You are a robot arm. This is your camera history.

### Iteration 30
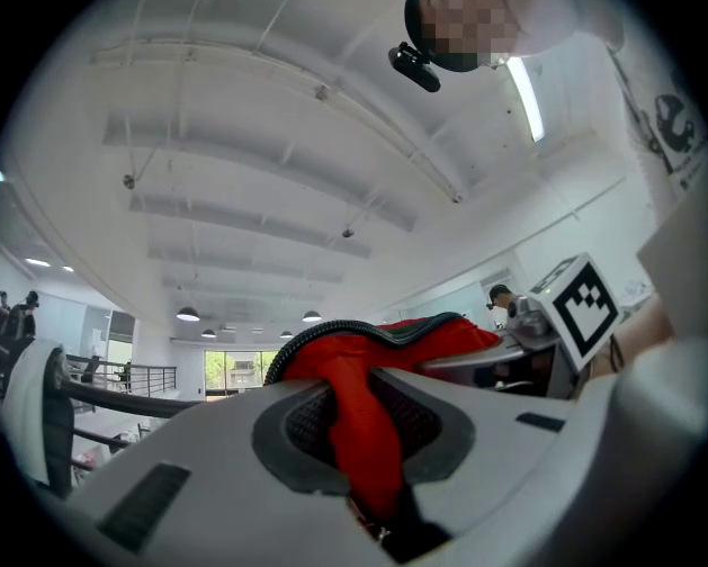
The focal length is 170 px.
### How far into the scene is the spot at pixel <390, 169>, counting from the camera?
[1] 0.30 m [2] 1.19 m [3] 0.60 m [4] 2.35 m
4

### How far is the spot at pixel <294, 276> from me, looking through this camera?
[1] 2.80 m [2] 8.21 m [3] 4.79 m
3

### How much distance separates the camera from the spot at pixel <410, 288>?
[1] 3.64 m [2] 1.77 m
1

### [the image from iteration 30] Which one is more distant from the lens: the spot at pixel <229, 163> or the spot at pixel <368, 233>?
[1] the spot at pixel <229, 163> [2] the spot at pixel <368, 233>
2


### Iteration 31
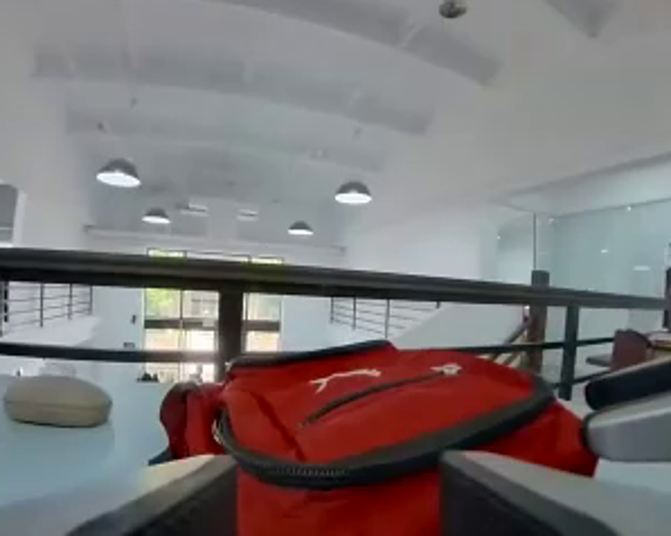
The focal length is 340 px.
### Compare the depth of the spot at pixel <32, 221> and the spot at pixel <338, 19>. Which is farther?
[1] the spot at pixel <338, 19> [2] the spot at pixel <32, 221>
2

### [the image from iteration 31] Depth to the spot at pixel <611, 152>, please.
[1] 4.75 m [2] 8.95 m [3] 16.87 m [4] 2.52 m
4

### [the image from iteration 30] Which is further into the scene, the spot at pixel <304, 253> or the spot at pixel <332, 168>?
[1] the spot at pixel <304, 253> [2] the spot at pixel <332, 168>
1

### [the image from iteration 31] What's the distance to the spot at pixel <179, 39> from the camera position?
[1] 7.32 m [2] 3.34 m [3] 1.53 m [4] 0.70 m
2

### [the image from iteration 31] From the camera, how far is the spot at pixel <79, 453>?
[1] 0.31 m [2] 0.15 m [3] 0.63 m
1

